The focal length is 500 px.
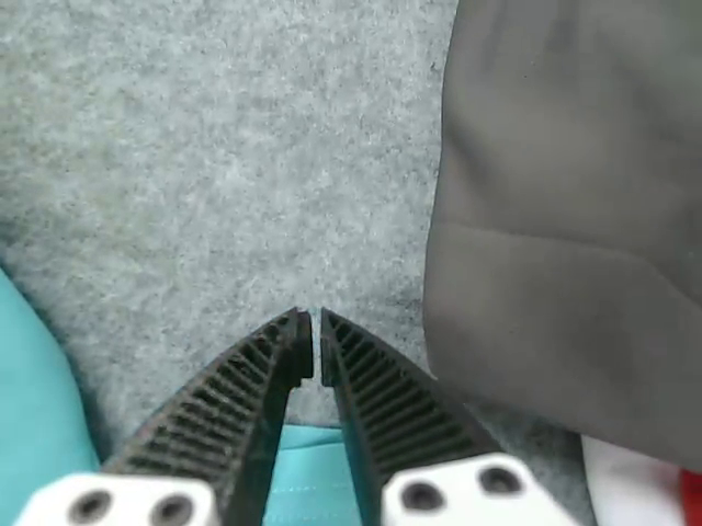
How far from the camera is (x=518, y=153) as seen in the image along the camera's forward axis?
13.9 cm

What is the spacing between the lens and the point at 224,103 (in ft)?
0.530

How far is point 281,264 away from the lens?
15.4 cm

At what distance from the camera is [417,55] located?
16.8cm

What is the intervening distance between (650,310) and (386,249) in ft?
0.239

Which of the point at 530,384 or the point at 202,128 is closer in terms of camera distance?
the point at 530,384

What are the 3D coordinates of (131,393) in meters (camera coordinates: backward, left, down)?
(-0.146, 0.062, 0.040)

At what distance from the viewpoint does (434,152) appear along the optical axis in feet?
0.534

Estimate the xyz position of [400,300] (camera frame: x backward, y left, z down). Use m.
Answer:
(-0.155, -0.017, 0.014)

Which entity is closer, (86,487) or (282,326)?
(86,487)

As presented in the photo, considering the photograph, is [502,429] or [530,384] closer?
[530,384]

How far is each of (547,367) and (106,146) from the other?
143 mm

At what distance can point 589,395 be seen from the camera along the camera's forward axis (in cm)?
11.5

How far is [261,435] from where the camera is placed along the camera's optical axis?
0.095 metres

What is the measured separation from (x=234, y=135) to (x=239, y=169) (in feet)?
0.038

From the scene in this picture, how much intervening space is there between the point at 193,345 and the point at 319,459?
5.0cm

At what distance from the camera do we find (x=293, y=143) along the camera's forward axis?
0.527 ft

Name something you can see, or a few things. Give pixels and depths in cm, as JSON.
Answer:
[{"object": "dark grey shirt", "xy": [569, 219], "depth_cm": 12.5}]
